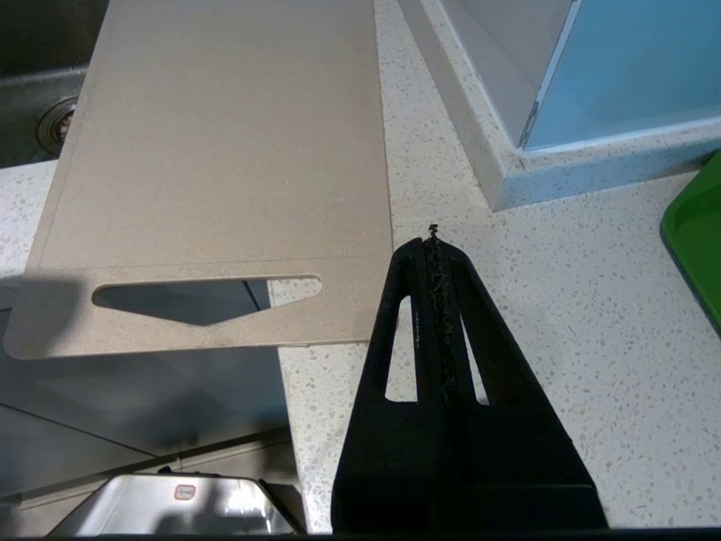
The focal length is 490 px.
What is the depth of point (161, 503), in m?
0.84
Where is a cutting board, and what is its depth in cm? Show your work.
Position in the image: (219, 185)
Edge pixels: (52, 180), (385, 163)
Size in pixels = sqrt((385 - 52)^2 + (180 - 163)^2) = 333 px
Real size: about 25.6 cm
Distance = focal length * real size / size in pixels = 490 * 25.6 / 333 = 37.7 cm
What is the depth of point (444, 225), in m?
0.36
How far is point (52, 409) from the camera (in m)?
0.63
